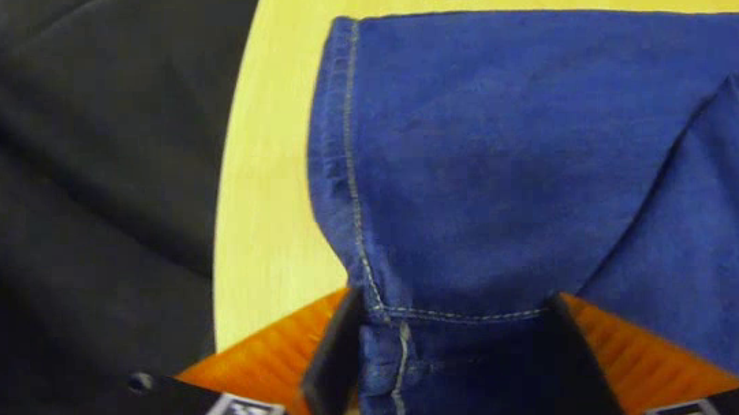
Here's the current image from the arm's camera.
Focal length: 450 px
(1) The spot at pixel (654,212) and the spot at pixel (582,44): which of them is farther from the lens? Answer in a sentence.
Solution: Comparing the spot at pixel (654,212) with the spot at pixel (582,44), the object at greater depth is the spot at pixel (582,44).
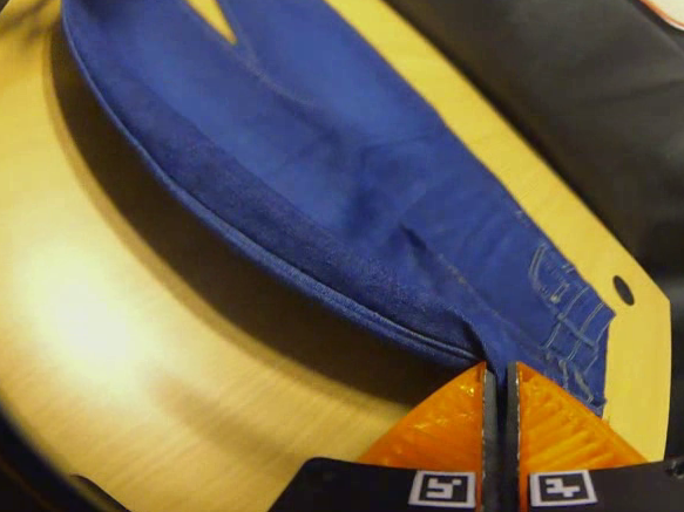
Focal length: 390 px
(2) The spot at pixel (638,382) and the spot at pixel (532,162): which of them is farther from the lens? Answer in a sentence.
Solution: Comparing the spot at pixel (638,382) with the spot at pixel (532,162), the object at greater depth is the spot at pixel (532,162).
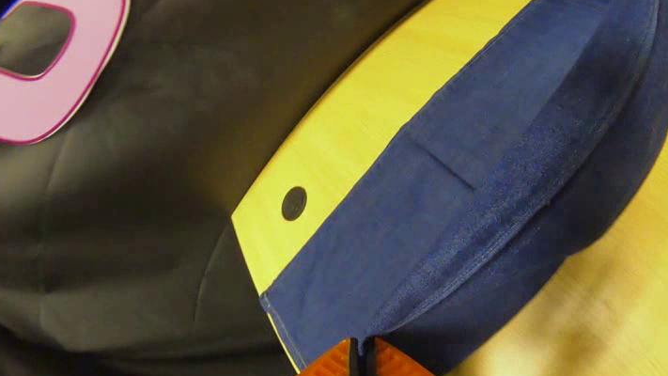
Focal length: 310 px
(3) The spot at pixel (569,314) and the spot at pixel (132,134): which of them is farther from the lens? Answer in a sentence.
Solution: Comparing the spot at pixel (569,314) with the spot at pixel (132,134), the object at greater depth is the spot at pixel (132,134).
